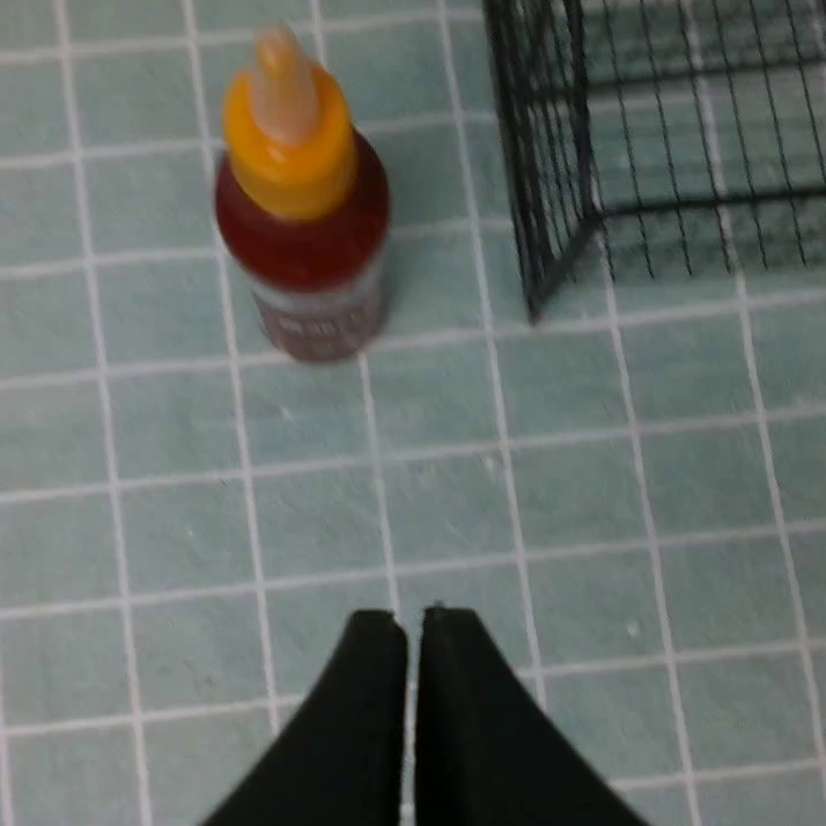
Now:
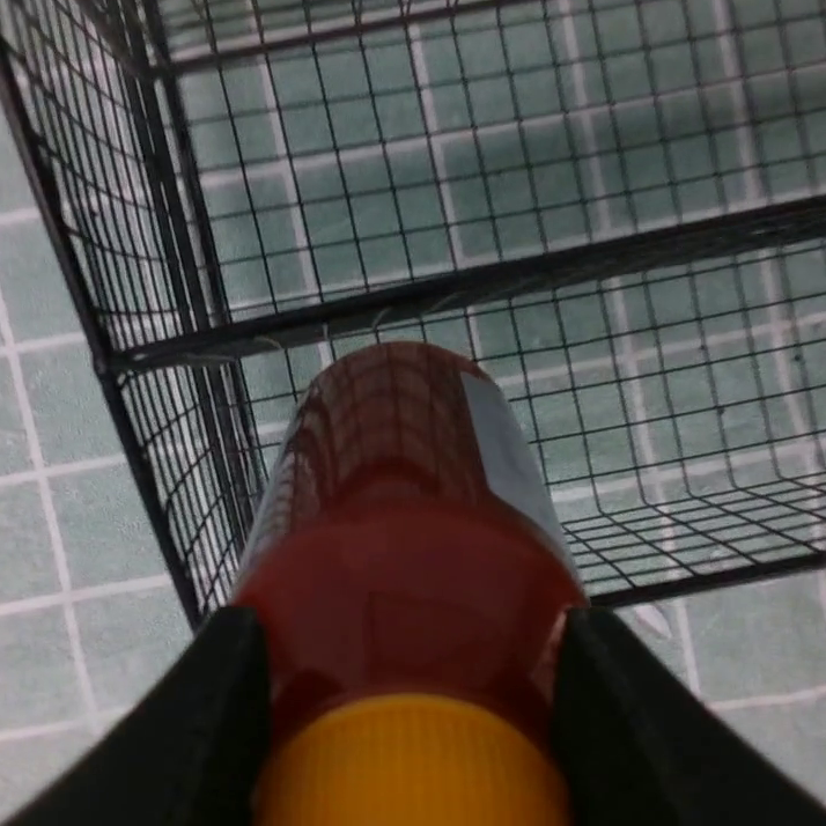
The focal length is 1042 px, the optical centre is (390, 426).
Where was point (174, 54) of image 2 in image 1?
out of view
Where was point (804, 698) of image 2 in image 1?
out of view
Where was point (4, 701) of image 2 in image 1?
[301, 434]
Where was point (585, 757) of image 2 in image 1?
on the gripper
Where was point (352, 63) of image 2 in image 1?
out of view
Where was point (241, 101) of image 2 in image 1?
out of view
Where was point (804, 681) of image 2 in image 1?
out of view
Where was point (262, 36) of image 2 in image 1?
out of view
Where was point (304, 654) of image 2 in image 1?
moved
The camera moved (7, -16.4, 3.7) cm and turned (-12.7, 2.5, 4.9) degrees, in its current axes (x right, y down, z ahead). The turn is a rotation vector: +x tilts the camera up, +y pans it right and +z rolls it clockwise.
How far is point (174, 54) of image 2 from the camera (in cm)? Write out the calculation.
Same point in image 1: out of view, so can't triangulate
Estimated depth ≈ 32.4 cm
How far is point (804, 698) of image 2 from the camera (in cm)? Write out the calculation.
Same point in image 1: out of view, so can't triangulate
Estimated depth ≈ 34.9 cm
